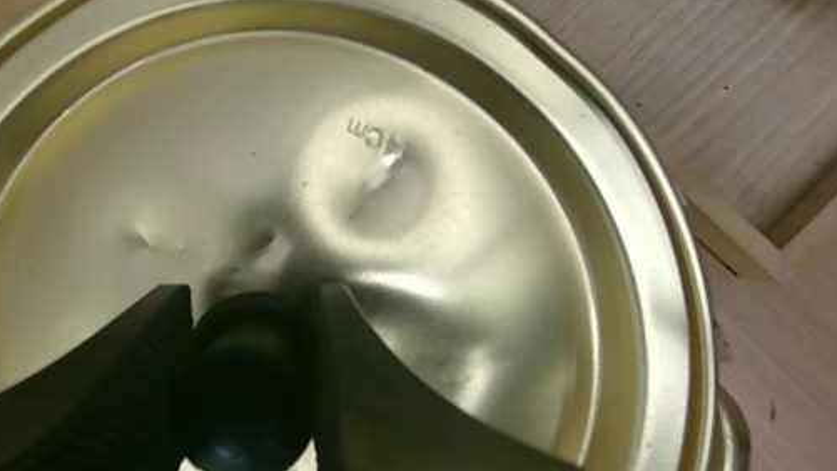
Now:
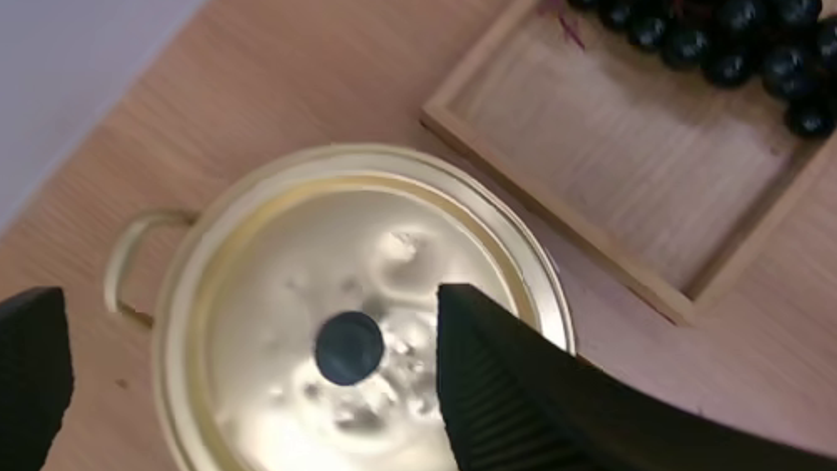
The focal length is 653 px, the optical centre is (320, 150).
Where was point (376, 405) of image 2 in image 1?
hidden
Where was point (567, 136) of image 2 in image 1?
[624, 11]
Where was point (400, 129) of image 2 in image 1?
out of view
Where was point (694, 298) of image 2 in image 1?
[781, 243]
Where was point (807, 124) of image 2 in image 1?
out of view
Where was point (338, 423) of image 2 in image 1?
hidden
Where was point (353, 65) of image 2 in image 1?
out of view
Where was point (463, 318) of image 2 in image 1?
on the gripper
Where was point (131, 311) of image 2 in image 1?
out of view
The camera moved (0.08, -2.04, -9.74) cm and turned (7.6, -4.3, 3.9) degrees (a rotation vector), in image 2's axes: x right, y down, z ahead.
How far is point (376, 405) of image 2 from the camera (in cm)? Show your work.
Match in image 1: hidden, so can't triangulate
Depth ≈ 25.5 cm
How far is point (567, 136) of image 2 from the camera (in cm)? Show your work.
Match in image 1: (624, 11)
Lens distortion: small
Corrected for the turn = (624, 11) rotated by (-7.6, 4.3, -3.9) degrees = (671, 74)
Shift in x = 671 - 567 = 104 px
Pixels from centre = 671 - 320 = 351 px
Depth = (focal length · move right - pixels from centre · move ahead) / shift = (653 · 0.08 - 351 · (-9.74)) / 104 = (52.24 - (-3418.74)) / 104 = 3470.98 / 104 = 33.4 cm
